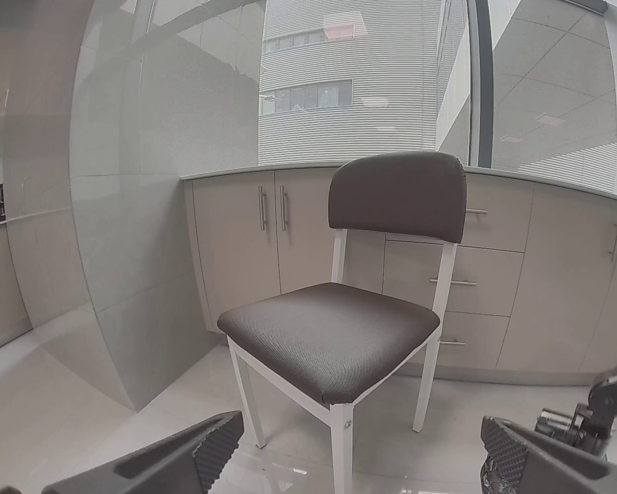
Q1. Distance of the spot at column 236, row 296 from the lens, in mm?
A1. 1041 mm

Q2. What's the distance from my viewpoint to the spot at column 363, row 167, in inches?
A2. 26.1 in

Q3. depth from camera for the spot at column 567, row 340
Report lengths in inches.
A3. 22.6 in

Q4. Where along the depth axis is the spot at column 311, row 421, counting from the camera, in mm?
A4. 716 mm

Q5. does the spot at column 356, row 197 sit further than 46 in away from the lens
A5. no

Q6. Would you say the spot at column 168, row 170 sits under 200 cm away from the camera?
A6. yes

